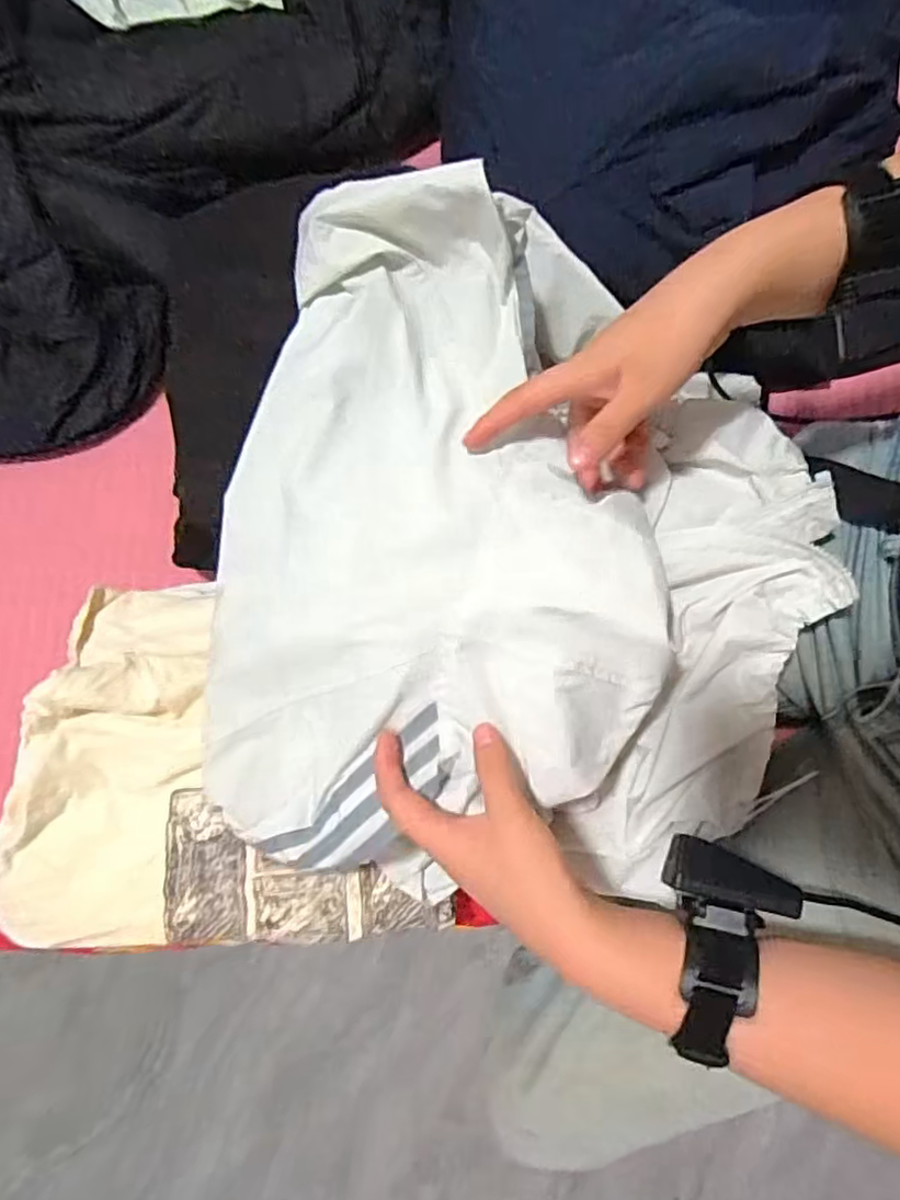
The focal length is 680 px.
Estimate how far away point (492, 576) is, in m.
0.362
